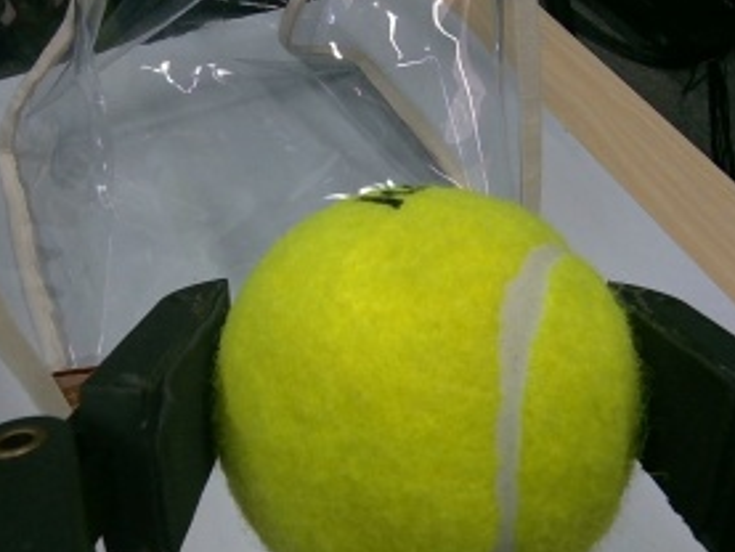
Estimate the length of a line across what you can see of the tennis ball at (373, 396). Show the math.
Actual size ≈ 5.8 cm
Edges: (218, 396), (638, 396)
Apparent size = 638 - 218 = 420 px
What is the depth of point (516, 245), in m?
0.08
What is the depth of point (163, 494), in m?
0.07
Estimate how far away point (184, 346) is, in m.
0.08
